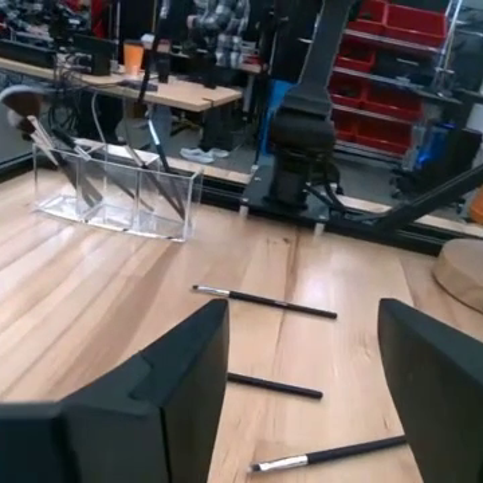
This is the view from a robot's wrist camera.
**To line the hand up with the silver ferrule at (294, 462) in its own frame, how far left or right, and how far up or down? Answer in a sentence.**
The sideways and vertical offset from the gripper's axis to the silver ferrule at (294, 462) is 0.006 m to the right and 0.157 m down.

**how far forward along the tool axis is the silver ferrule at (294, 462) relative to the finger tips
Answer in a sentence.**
Along the gripper's pointing direction, the silver ferrule at (294, 462) lies ahead of the fingertips by 0.104 m.

